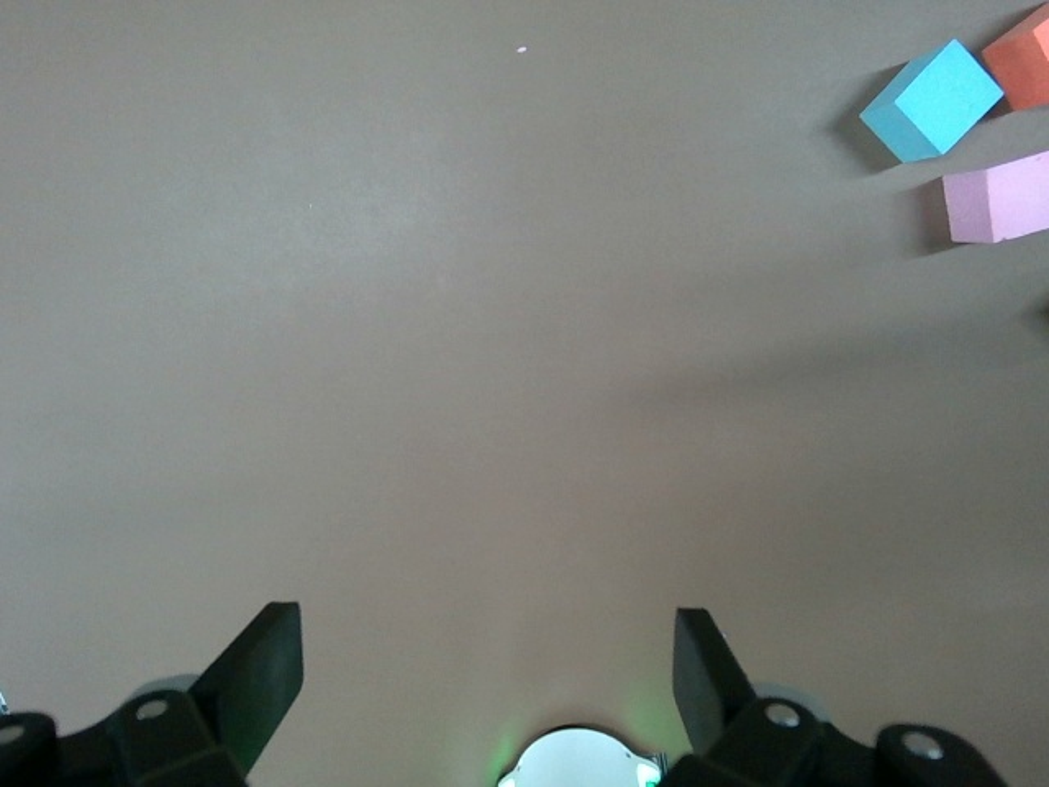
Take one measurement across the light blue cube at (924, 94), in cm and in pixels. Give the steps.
Real size ≈ 7.3 cm
Edge pixels: (900, 71), (963, 133)
Size in pixels = √((963 − 900)² + (133 − 71)²) = 88 px
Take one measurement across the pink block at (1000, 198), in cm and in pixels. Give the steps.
Real size ≈ 5.9 cm
Edge pixels: (993, 168), (1010, 238)
Size in pixels = √((1010 − 993)² + (238 − 168)²) = 72 px
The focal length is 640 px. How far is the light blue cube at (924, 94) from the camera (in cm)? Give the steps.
Depth = focal length × real size ÷ size in pixels = 640 × 7.3 ÷ 88 = 53.1 cm
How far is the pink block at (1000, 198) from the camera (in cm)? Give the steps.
Depth = focal length × real size ÷ size in pixels = 640 × 5.9 ÷ 72 = 52.4 cm
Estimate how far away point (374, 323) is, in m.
0.611
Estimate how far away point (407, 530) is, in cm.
66.5
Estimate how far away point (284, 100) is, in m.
0.564
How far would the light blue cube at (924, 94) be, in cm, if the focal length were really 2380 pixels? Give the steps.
Depth = focal length × real size ÷ size in pixels = 2380 × 7.3 ÷ 88 = 197.4 cm
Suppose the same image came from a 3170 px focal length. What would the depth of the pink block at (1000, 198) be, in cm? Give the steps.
Depth = focal length × real size ÷ size in pixels = 3170 × 5.9 ÷ 72 = 259.8 cm
